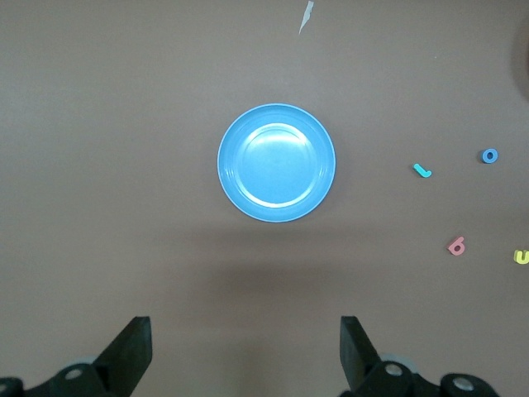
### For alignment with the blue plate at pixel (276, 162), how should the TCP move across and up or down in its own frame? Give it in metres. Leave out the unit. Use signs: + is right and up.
0.026, 0.096

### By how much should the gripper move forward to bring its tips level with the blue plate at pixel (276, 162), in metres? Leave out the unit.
0.398

